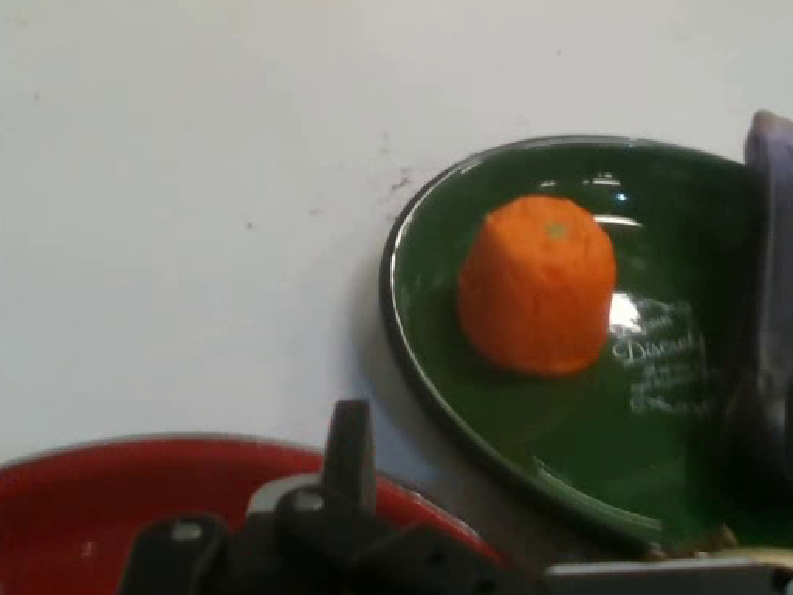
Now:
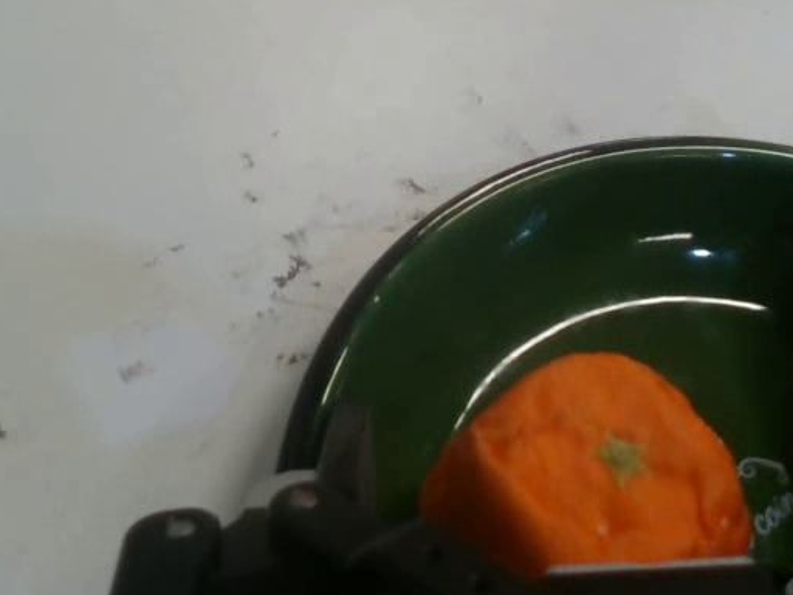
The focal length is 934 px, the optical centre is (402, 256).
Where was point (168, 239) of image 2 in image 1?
[338, 163]
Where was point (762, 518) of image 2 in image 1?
[647, 313]
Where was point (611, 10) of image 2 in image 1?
[625, 82]
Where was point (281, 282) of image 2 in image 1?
[394, 187]
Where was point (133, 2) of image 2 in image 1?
[333, 62]
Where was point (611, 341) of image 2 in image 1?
hidden
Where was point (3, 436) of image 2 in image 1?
[251, 227]
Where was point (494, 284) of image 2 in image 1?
[510, 191]
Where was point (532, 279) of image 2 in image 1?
[533, 193]
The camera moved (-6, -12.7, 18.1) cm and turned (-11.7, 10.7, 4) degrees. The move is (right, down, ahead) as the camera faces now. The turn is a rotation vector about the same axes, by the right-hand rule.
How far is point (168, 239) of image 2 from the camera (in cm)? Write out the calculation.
In image 1: (338, 163)
Lens distortion: small
Without the rotation = (338, 163) rotated by (11.7, -10.7, -4) degrees = (137, -32)
Parallax in y = -32 - 239 = -271 px
Pixels from centre = -32 - 256 = -288 px
Depth = (focal length * move down - pixels from centre * move ahead) / parallax = (934 * (-12.7) - (-288) * 18.1) / (-271) = (-11861.8 - (-5212.8)) / (-271) = -6649 / (-271) = 24.5 cm
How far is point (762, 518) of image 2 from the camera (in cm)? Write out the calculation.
In image 1: (647, 313)
Lens distortion: small
Without the rotation = (647, 313) rotated by (11.7, -10.7, -4) degrees = (465, 111)
Parallax in y = 111 - 518 = -407 px
Pixels from centre = 111 - 256 = -145 px
Depth = (focal length * move down - pixels from centre * move ahead) / parallax = (934 * (-12.7) - (-145) * 18.1) / (-407) = (-11861.8 - (-2624.5)) / (-407) = -9237.3 / (-407) = 22.7 cm
